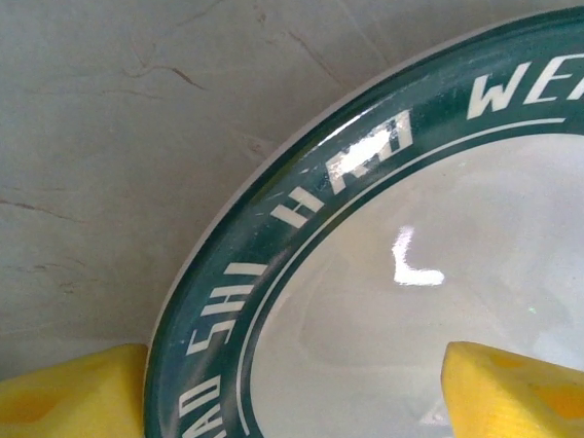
Operator: Is the counter at (116, 77) out past 0.1 meters from the camera? Yes or no?
Robot: No.
Operator: the depth at the spot at (577, 118)?
Robot: About 0.085 meters.
Operator: How far is the spot at (163, 142) from where the picture was taken?
Robot: About 0.078 meters.
Operator: quick q: the spot at (172, 254) farther from cam than the spot at (313, 436)? Yes or no?
Robot: No.
